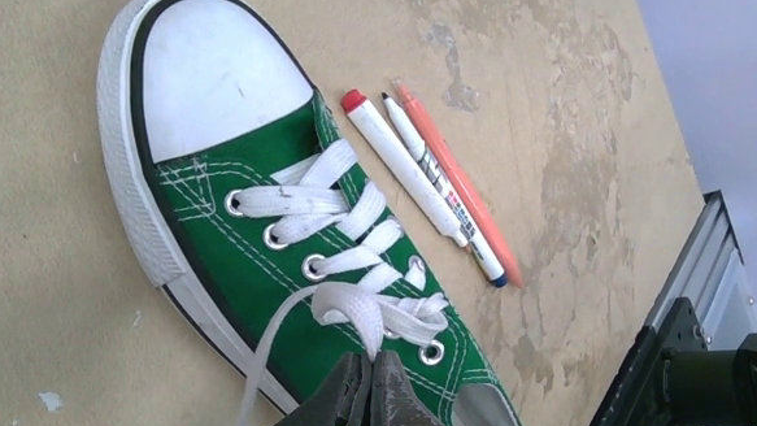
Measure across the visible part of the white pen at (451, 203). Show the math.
Actual size ≈ 13.0 cm
Edge pixels: (383, 93), (503, 285)
Apparent size = √((503 - 383)² + (285 - 93)²) = 226 px
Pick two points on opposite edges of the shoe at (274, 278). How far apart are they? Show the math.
Actual size ≈ 8.0 cm
Edge pixels: (196, 328), (386, 208)
Apparent size = √((386 - 196)² + (328 - 208)²) = 225 px
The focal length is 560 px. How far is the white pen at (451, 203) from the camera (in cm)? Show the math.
Depth = focal length · actual size / apparent size = 560 · 13.0 / 226 = 32.2 cm
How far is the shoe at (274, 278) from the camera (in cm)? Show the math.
Depth = focal length · actual size / apparent size = 560 · 8.0 / 225 = 19.9 cm
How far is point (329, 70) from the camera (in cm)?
27.4
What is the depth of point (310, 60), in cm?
26.6
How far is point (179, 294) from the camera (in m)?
0.193
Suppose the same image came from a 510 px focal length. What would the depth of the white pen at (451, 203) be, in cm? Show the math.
Depth = focal length · actual size / apparent size = 510 · 13.0 / 226 = 29.3 cm
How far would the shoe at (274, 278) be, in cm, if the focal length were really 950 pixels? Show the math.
Depth = focal length · actual size / apparent size = 950 · 8.0 / 225 = 33.8 cm
